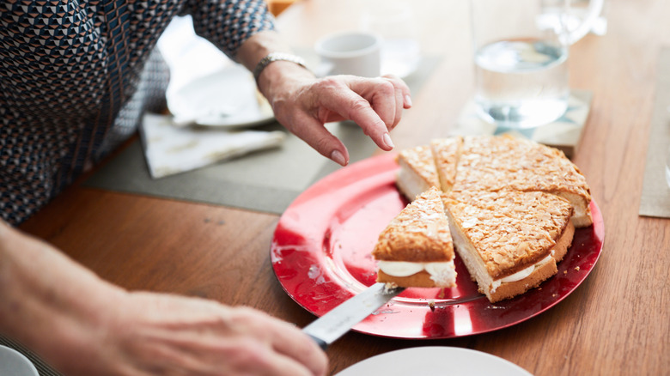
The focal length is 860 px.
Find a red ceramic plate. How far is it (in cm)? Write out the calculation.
Location: (348, 263)
Opposite edges: (276, 232), (562, 299)
Size in the image = sqrt((562 - 276)^2 + (299 - 232)^2) = 294 px
Physical size: about 28.0 cm
Depth = focal length * physical size / size in the image = 860 * 28.0 / 294 = 81.9 cm
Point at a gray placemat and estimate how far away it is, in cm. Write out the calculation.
Location: (249, 169)
Opposite edges: (84, 184), (440, 61)
Size in the image = sqrt((440 - 84)^2 + (184 - 61)^2) = 377 px
Physical size: about 44.6 cm
Depth = focal length * physical size / size in the image = 860 * 44.6 / 377 = 101.7 cm
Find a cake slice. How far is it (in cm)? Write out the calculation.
Location: (522, 172)
Opposite edges: (460, 154), (589, 191)
Size in the image = sqrt((589 - 460)^2 + (191 - 154)^2) = 134 px
Physical size: about 13.4 cm
Depth = focal length * physical size / size in the image = 860 * 13.4 / 134 = 86.0 cm
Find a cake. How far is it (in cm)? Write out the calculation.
Location: (502, 206)
Opposite edges: (413, 148), (566, 251)
Size in the image = sqrt((566 - 413)^2 + (251 - 148)^2) = 184 px
Physical size: about 17.6 cm
Depth = focal length * physical size / size in the image = 860 * 17.6 / 184 = 82.3 cm
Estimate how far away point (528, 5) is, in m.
0.983
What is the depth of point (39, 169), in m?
0.978
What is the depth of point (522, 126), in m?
0.992
